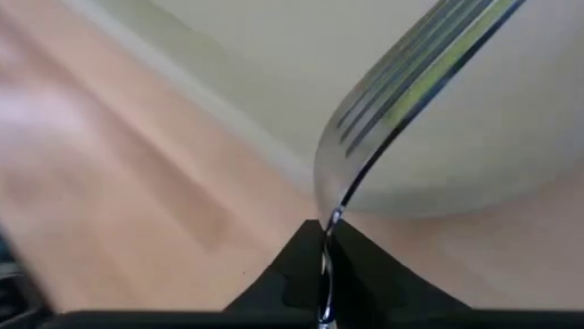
1. What depth does the camera see the surface at 92,258 at? No need to be exact. Answer in a sentence.
The camera is 26cm from the surface at 92,258.
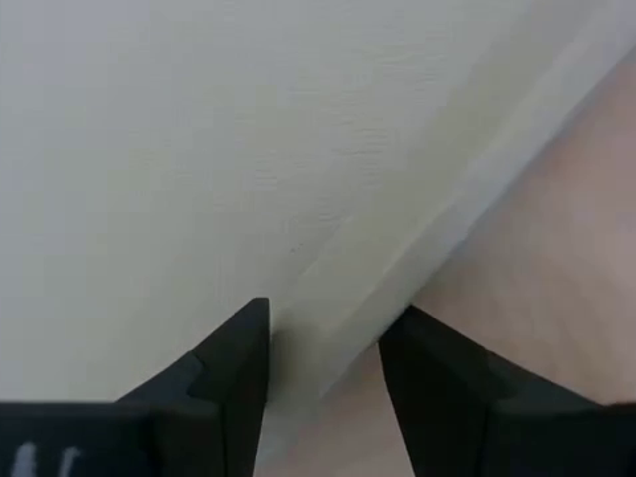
2. What depth does the camera see the surface at 170,235 at? No need to be exact. Answer in a sentence.
The camera is 11cm from the surface at 170,235.
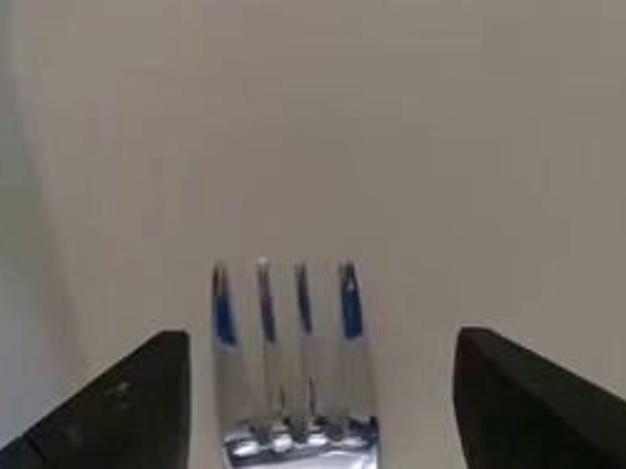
3. What depth does the camera see the surface at 188,193 at? No need to be exact. Answer in a sentence.
The camera is 12cm from the surface at 188,193.
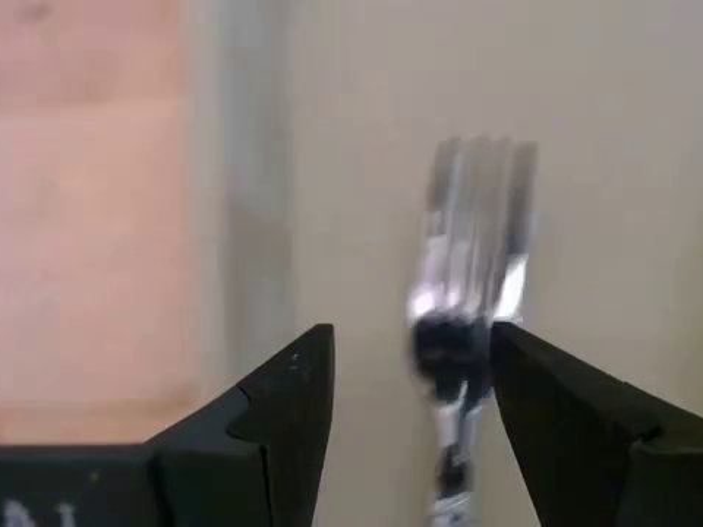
4. What depth does the camera see the surface at 643,132 at? No need to be exact. Answer in a sentence.
The camera is 13cm from the surface at 643,132.
